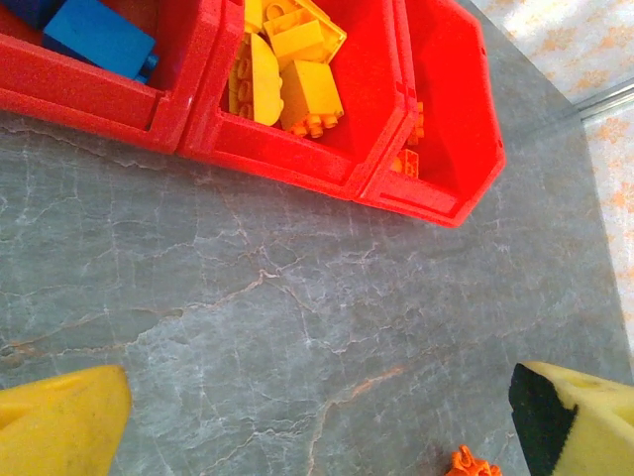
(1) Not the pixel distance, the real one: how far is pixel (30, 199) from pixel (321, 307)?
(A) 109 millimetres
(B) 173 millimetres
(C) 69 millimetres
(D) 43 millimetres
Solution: (B)
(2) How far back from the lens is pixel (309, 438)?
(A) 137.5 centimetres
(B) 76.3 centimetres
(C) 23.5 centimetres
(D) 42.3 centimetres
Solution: (C)
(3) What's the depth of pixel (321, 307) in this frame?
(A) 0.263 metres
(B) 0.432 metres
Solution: (A)
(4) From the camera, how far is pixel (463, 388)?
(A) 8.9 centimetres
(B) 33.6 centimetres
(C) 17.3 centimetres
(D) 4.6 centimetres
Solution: (B)
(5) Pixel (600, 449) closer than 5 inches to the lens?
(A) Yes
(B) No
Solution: (A)
